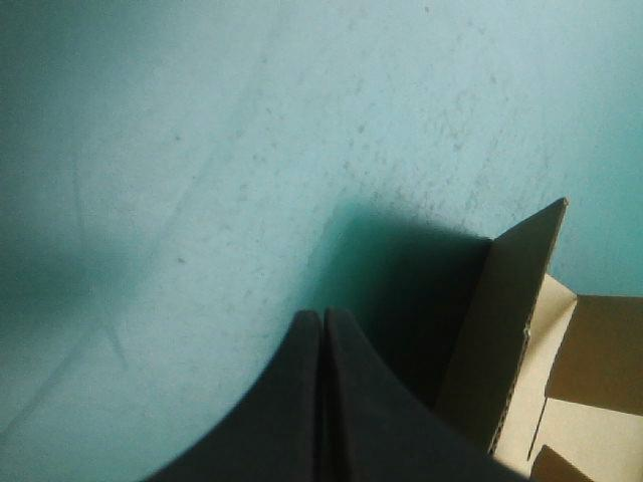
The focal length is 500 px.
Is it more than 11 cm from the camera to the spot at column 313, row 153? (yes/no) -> Yes
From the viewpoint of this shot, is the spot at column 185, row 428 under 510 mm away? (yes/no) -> Yes
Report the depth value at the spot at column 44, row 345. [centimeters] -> 18 cm
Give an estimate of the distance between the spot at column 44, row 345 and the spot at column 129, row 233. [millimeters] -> 50 mm
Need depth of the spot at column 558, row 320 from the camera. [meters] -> 0.35 m
